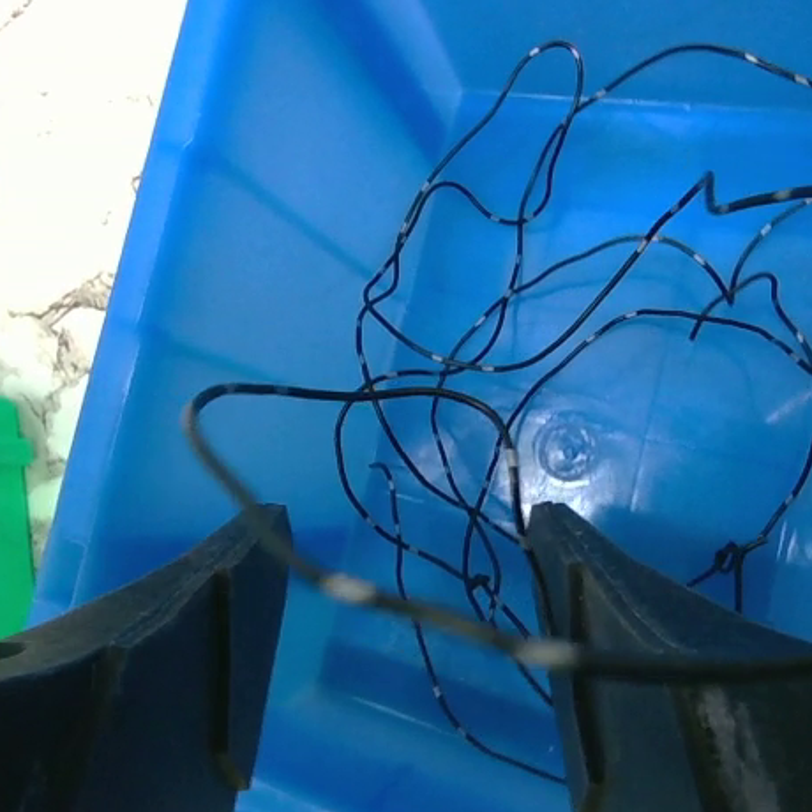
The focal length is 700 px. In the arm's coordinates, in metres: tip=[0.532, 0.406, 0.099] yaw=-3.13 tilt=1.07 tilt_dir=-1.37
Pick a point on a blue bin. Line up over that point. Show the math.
Blue bin: pixel (309, 115)
Where the gripper would land: (488, 527)
Error right in the picture ≈ -0.023 m
Error up in the picture ≈ 0.096 m
Picture right, in the arm's axes = (cos(yaw), sin(yaw)) = (cos(-3.13), sin(-3.13)) = (-1.000, -0.012)
Picture up, in the arm's axes = (-sin(yaw), cos(yaw)) = (0.012, -1.000)
Move = error right · picture right + error up · picture up = -0.023 · (-1.000, -0.012) + 0.096 · (0.012, -1.000) = (0.024, -0.096) m
Target = tip + move = (0.532, 0.406) + (0.024, -0.096) = (0.556, 0.310) m
Length of the move = √(0.024² + (-0.096)²) = 0.099 m
Lined up already (within 0.02 m)? 0.099 ≥ 0.02, so no
